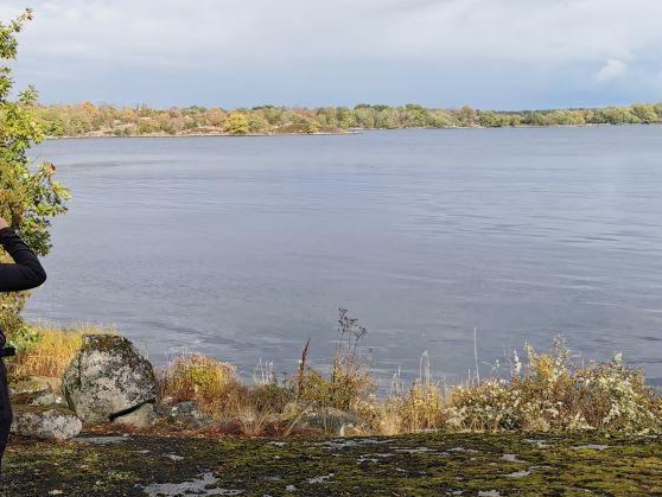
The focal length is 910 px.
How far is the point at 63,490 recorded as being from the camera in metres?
7.18

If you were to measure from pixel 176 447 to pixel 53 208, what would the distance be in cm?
606

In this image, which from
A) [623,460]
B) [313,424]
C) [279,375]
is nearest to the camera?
[623,460]

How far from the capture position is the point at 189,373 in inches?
620

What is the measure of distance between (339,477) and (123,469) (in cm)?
191

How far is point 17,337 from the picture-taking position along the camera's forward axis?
41.6 feet

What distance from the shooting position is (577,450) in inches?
335

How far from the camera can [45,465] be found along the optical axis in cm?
794

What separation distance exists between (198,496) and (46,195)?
7.78 m

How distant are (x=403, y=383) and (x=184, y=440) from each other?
11936 mm

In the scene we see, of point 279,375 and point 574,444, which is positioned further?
point 279,375

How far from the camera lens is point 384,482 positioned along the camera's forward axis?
742 cm

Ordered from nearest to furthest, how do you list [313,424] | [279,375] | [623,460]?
1. [623,460]
2. [313,424]
3. [279,375]

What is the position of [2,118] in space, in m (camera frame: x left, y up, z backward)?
(4.42, 1.76, -11.96)

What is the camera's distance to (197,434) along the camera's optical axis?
37.1ft

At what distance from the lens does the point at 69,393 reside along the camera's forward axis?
12.0 meters

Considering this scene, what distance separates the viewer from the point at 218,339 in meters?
27.2

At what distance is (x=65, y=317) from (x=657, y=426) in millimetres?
22712

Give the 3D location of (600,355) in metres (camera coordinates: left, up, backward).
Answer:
(-7.34, -2.92, -25.62)

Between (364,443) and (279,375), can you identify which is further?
(279,375)

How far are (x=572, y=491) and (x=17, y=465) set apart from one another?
15.4 ft

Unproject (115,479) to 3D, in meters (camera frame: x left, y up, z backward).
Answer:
(1.80, -1.94, -7.52)

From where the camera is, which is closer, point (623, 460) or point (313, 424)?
point (623, 460)
